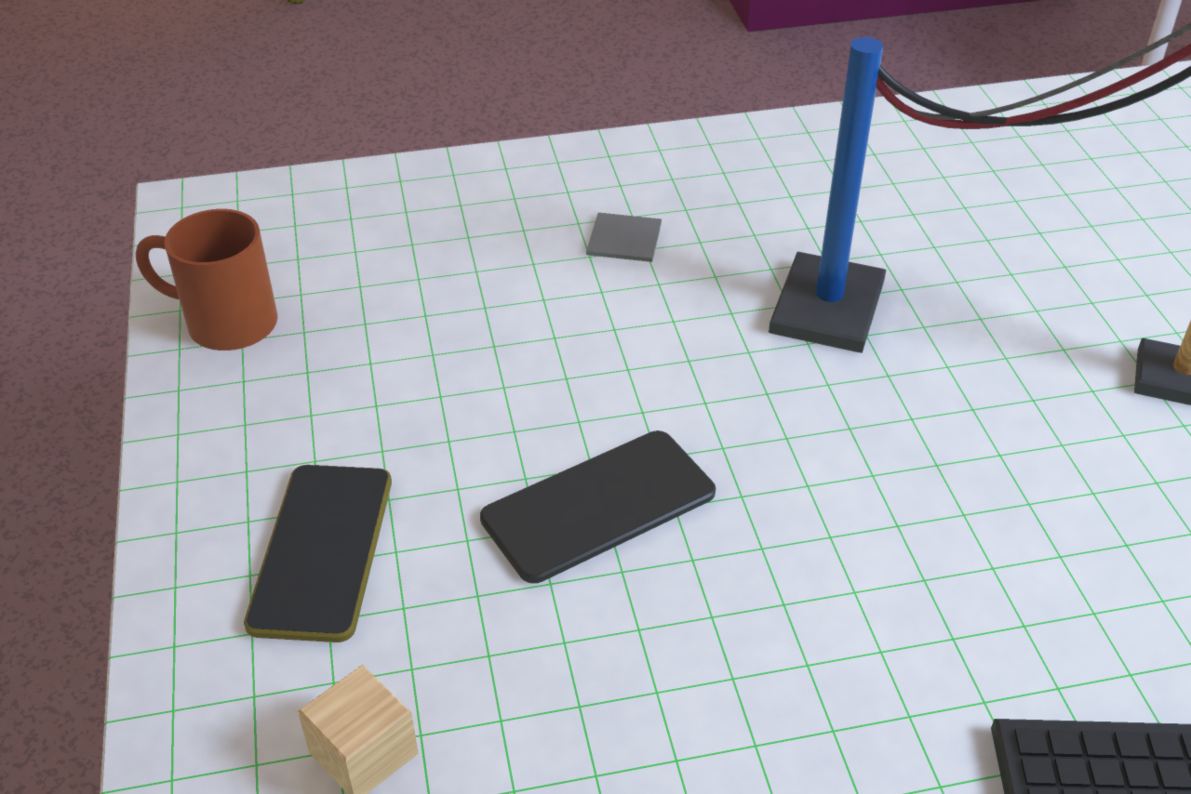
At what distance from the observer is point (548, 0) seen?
107.77 inches

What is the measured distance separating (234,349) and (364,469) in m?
0.180

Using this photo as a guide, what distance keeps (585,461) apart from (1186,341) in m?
0.448

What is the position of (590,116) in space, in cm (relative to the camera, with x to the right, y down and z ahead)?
(-0.9, -50.1, 242.1)

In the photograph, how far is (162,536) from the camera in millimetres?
912

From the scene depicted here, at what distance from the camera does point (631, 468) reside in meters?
0.946

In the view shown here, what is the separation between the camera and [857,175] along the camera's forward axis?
98.6 centimetres

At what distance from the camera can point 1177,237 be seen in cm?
115.1

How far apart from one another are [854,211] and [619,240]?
218 millimetres

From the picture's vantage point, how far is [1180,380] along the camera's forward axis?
1.000 metres

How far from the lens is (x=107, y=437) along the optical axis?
1.837 meters

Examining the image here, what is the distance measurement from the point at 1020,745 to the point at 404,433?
1.533 ft

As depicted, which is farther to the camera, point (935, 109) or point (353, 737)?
point (935, 109)

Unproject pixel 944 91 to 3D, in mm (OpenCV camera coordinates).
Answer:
(341, -298, 1323)

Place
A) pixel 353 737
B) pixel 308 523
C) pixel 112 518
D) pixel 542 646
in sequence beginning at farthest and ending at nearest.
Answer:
pixel 112 518 > pixel 308 523 > pixel 542 646 > pixel 353 737

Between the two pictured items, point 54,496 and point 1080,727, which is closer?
point 1080,727

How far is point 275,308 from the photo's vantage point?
1072 millimetres
